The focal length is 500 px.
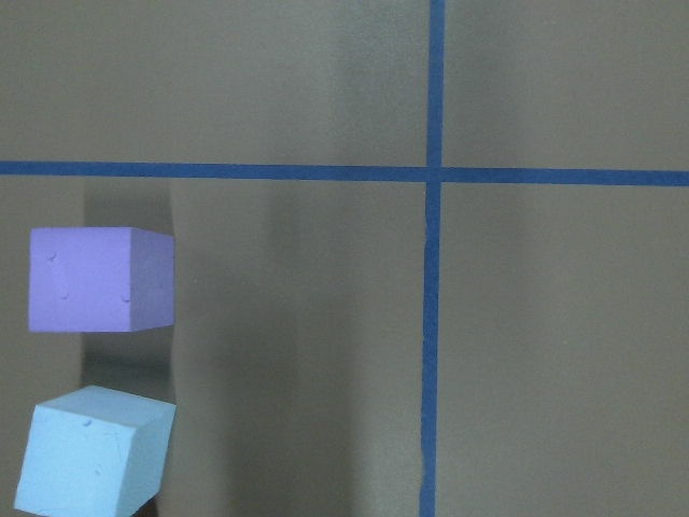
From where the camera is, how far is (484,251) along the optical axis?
1.071 ft

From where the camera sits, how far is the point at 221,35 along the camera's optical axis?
0.35 meters

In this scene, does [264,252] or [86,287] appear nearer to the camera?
[86,287]

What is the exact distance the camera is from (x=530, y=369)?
32.1cm

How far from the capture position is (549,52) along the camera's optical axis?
0.33m

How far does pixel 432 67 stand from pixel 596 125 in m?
0.11

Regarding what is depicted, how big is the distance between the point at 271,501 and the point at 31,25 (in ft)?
1.24

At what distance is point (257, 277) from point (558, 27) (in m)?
0.26

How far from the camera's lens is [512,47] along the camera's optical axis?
1.084ft

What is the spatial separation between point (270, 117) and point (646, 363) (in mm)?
294

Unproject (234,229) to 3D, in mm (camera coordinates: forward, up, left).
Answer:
(340, 18, 76)

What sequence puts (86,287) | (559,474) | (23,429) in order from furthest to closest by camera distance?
(23,429), (559,474), (86,287)

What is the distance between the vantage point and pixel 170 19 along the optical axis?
35.0 cm

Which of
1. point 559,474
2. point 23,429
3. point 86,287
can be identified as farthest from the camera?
point 23,429

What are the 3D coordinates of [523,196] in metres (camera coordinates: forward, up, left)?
(0.326, 0.039, -0.118)

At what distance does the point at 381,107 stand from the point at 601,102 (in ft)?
0.47

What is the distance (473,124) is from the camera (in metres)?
0.33

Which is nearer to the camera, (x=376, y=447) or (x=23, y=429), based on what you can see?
(x=376, y=447)

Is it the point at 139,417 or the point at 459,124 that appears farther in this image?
the point at 459,124

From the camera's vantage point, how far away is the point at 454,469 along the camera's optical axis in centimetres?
32.1

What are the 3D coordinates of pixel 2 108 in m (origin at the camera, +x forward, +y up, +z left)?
(0.358, 0.108, 0.248)

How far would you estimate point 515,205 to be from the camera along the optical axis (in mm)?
326

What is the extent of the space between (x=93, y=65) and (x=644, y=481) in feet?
1.52
